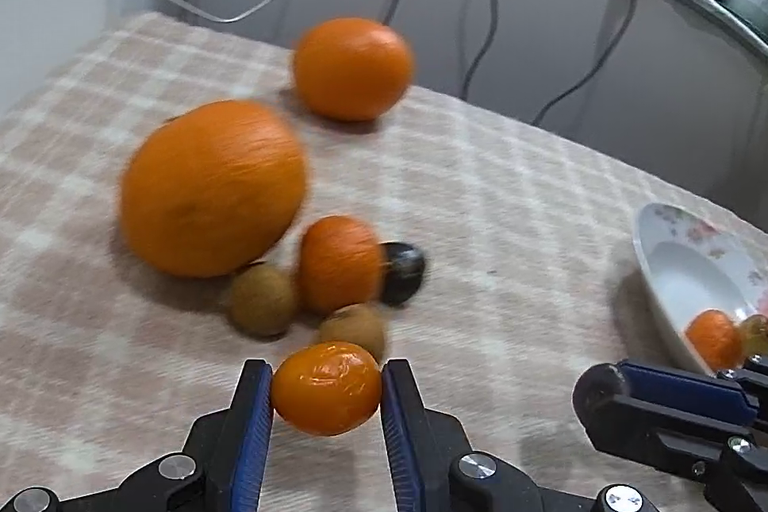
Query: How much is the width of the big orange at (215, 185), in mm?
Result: I'd estimate 69 millimeters.
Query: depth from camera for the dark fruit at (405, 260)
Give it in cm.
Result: About 19.8 centimeters from the camera.
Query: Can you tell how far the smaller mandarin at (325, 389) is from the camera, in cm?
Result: That's 11.0 centimeters.
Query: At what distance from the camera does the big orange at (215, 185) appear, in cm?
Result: I'd estimate 14.7 centimeters.
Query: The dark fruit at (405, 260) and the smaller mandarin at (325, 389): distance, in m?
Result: 0.098 meters or so.
